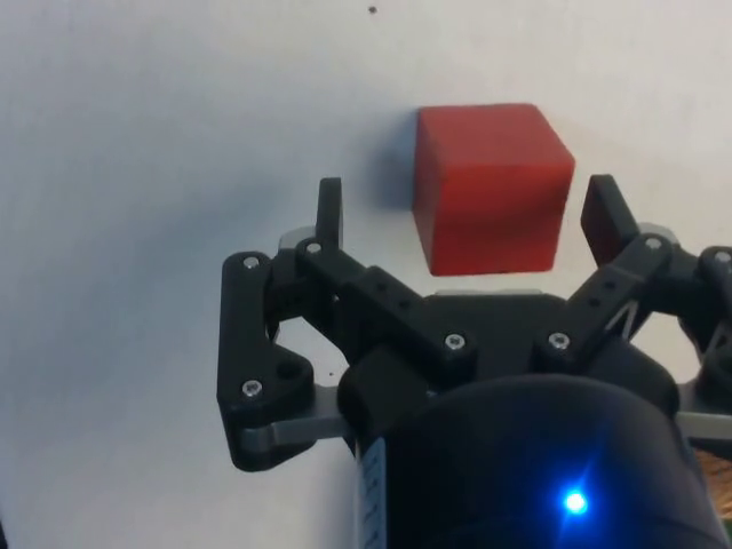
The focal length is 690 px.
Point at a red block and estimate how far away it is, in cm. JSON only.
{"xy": [491, 188], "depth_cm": 24.5}
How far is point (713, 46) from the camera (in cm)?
27.5
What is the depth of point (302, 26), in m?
0.256
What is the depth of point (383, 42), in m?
0.262
